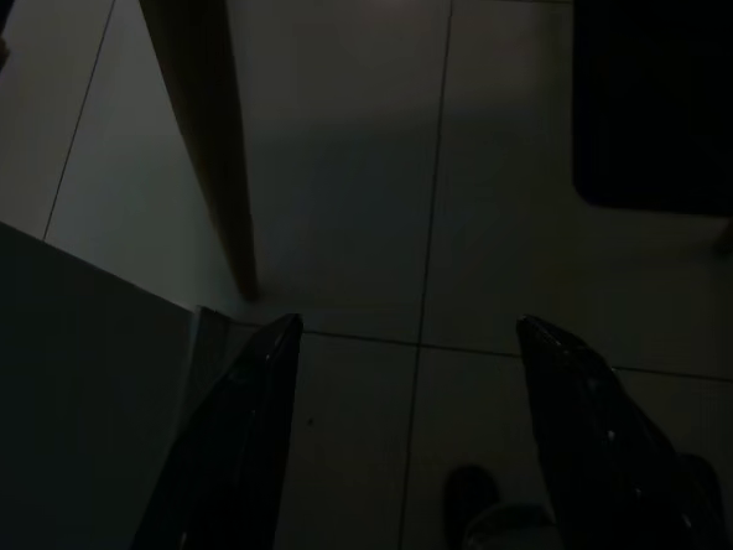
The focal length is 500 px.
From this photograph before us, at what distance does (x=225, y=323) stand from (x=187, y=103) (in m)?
0.401

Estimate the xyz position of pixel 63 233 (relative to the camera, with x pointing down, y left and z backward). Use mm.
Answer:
(-64, 470, -770)

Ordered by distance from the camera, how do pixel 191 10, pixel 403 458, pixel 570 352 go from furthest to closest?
1. pixel 403 458
2. pixel 191 10
3. pixel 570 352

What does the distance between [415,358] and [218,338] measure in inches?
10.53

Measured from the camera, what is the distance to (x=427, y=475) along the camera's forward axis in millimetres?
641

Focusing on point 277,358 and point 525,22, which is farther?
point 525,22

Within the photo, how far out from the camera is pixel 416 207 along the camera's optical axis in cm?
73.9

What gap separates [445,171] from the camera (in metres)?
0.755

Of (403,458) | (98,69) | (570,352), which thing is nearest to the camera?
(570,352)

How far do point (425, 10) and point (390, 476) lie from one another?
0.737 m

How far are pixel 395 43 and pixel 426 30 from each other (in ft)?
0.190

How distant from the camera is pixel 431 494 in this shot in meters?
0.634

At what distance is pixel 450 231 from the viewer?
0.726m

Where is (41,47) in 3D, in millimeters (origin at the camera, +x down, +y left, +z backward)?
(-394, 563, -857)

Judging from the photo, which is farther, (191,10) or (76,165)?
(76,165)

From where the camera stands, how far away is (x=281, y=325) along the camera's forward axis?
0.341 ft

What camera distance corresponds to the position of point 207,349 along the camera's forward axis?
637 millimetres

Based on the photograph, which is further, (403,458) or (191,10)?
(403,458)

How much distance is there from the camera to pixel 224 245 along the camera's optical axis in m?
0.532

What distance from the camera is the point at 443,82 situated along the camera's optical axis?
0.799 meters

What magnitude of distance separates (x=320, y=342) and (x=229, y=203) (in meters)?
0.295

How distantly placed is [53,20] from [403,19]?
612mm

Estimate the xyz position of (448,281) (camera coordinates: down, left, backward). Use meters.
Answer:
(0.010, -0.117, -0.705)
